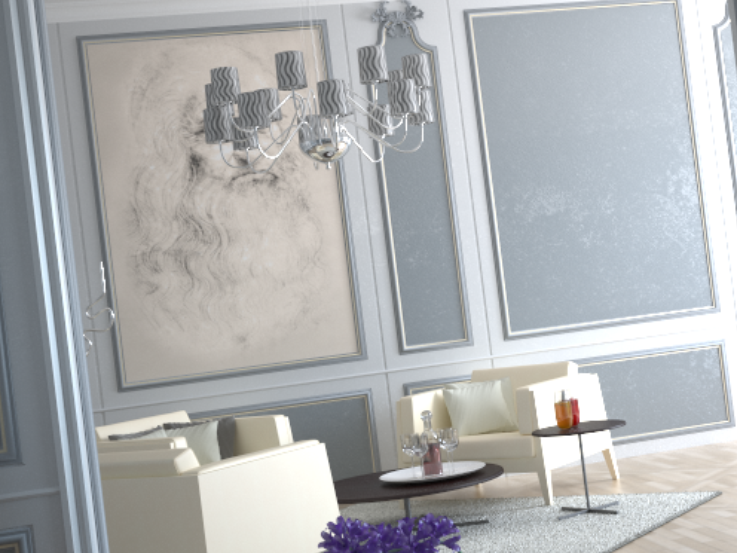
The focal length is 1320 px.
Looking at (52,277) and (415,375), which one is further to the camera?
(415,375)

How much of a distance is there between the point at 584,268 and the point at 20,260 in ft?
14.7

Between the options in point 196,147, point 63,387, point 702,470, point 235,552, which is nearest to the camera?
point 63,387

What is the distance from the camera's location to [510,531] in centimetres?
548

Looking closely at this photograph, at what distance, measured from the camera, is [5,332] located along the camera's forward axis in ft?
10.9

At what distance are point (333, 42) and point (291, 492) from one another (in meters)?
3.19

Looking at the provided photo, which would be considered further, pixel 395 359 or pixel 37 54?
pixel 395 359

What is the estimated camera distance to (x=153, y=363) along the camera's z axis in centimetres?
695

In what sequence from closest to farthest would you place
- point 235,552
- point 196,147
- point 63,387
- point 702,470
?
1. point 63,387
2. point 235,552
3. point 702,470
4. point 196,147

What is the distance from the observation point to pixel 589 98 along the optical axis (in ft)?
24.1

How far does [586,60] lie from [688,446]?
2269 millimetres

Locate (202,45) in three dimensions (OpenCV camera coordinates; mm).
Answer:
(-865, -1218, 7059)

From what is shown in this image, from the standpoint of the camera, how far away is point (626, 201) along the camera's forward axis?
736cm

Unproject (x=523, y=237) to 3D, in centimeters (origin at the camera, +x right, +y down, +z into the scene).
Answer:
(86, -22, 727)

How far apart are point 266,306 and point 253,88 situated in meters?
1.16

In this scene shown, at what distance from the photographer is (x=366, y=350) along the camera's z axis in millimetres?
7118

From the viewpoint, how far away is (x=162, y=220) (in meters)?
6.99

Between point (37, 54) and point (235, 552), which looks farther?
point (235, 552)

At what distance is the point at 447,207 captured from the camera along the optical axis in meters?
7.21

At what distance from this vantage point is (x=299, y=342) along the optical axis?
23.2 ft

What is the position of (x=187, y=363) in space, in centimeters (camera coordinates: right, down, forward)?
(-93, 45, 698)

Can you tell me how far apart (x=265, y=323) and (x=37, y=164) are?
12.2 feet

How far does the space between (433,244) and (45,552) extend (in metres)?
4.13
